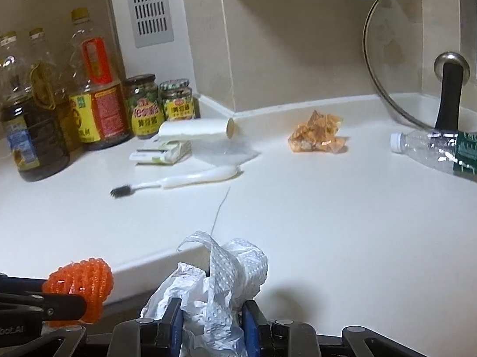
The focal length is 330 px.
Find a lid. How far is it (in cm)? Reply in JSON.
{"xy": [170, 85], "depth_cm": 59.4}
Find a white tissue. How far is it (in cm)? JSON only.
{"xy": [212, 336], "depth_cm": 11.3}
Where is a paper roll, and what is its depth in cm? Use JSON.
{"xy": [207, 128], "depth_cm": 46.5}
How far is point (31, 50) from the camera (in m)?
0.548
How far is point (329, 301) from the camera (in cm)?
24.0
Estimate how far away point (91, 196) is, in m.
0.450
